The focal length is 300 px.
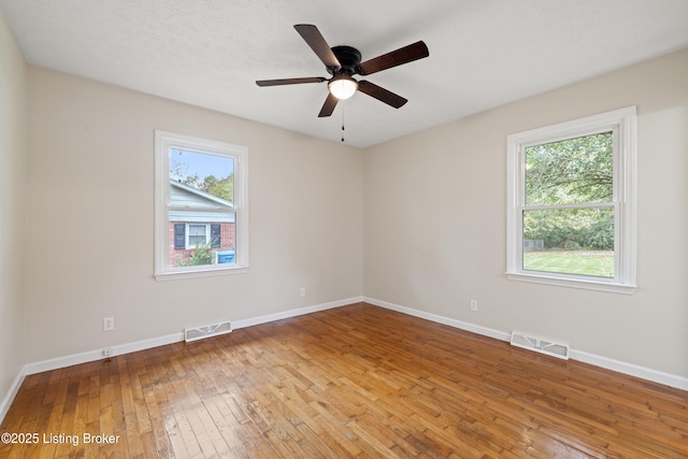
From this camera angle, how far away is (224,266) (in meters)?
3.72

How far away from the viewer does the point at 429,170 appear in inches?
166

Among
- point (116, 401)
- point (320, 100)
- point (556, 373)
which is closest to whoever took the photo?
point (116, 401)

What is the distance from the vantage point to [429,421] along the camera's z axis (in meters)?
1.97

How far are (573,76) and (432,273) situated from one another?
8.64ft

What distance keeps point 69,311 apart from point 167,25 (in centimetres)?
263

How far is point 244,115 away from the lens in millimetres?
3725

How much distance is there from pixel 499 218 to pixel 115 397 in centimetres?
401

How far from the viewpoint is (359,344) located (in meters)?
3.31

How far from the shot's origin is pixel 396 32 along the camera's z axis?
2164 mm

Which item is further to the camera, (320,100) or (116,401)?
(320,100)

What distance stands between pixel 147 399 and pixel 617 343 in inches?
156

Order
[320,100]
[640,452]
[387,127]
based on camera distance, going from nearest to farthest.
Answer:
1. [640,452]
2. [320,100]
3. [387,127]

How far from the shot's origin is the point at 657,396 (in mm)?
2277

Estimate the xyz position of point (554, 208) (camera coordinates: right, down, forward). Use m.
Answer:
(2.20, -0.23, 3.11)

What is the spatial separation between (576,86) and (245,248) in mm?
4035

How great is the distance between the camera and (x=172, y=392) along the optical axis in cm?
232

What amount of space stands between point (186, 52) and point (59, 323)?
2.65 meters

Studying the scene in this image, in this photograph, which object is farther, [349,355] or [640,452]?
[349,355]

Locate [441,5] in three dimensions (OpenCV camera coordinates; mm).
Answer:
(628, -1442, 1911)

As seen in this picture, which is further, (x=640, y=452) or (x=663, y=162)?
(x=663, y=162)

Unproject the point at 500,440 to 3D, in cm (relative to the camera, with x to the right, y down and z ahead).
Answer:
(95, 128, 180)

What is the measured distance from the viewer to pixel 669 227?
2434 mm
